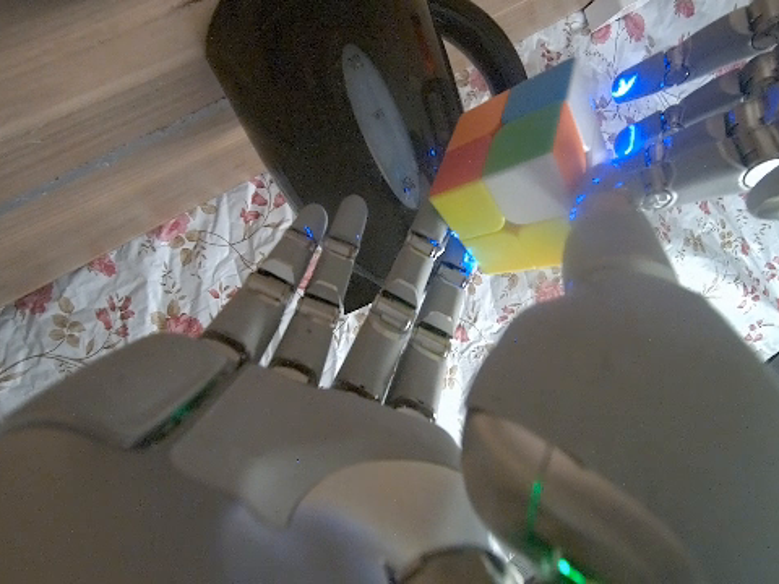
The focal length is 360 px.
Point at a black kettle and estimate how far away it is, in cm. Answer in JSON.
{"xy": [330, 65], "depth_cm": 20.6}
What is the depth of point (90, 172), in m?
0.303
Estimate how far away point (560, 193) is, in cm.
11.1
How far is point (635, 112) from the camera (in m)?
0.709
